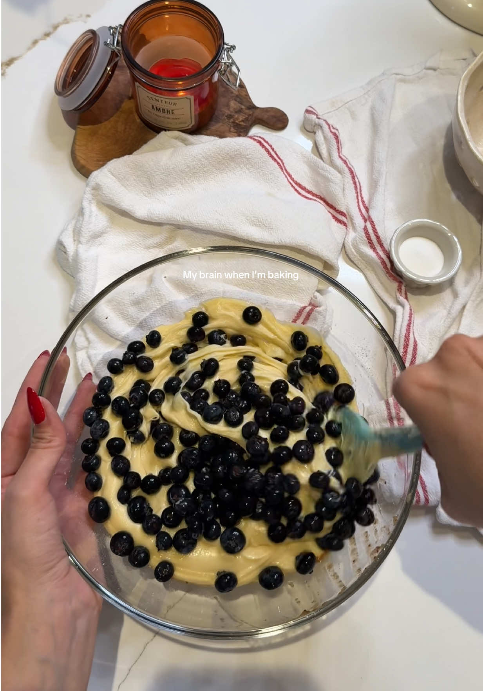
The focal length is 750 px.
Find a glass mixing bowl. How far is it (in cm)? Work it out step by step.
Position in the image: (167, 304)
Edge pixels: (222, 246), (242, 636)
Size in pixels = √((242 - 222)² + (636 - 246)²) = 391 px
Real size ≈ 29.4 cm
Distance = focal length × real size / size in pixels = 750 × 29.4 / 391 = 56.4 cm
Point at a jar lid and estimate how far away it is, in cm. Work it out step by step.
Position in the image: (85, 67)
Edge pixels: (61, 108), (108, 27)
Size in pixels = √((108 - 61)² + (108 - 27)²) = 94 px
Real size ≈ 7.6 cm
Distance = focal length × real size / size in pixels = 750 × 7.6 / 94 = 60.6 cm
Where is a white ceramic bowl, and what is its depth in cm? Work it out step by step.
Position in the image: (436, 237)
Edge pixels: (395, 233), (457, 269)
Size in pixels = √((457 - 395)² + (269 - 233)²) = 72 px
Real size ≈ 5.9 cm
Distance = focal length × real size / size in pixels = 750 × 5.9 / 72 = 61.5 cm
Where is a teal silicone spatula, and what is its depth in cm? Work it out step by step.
Position in the image: (373, 441)
Edge pixels: (341, 435), (421, 447)
Size in pixels = √((421 - 341)² + (447 - 435)²) = 81 px
Real size ≈ 5.4 cm
Distance = focal length × real size / size in pixels = 750 × 5.4 / 81 = 50.0 cm
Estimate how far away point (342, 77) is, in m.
0.679
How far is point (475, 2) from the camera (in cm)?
68.4
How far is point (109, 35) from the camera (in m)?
0.612
